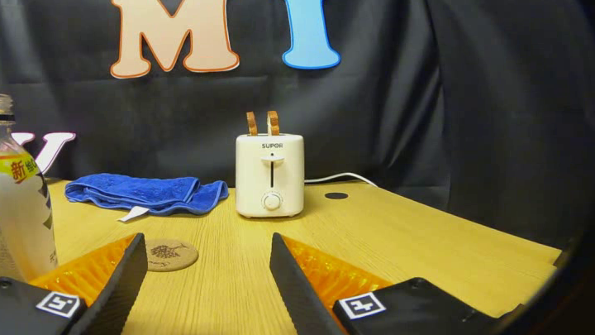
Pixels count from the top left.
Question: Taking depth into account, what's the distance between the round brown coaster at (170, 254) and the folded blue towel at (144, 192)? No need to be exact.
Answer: 28 centimeters

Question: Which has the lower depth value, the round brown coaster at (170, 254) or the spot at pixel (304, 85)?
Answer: the round brown coaster at (170, 254)

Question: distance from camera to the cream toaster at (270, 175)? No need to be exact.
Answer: 51 centimeters

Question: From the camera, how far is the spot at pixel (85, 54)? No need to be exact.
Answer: 57 centimeters

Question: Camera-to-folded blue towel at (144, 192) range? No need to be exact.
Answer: 54 centimeters

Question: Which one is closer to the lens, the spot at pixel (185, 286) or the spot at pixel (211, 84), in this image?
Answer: the spot at pixel (185, 286)

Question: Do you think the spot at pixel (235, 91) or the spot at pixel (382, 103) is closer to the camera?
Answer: the spot at pixel (235, 91)

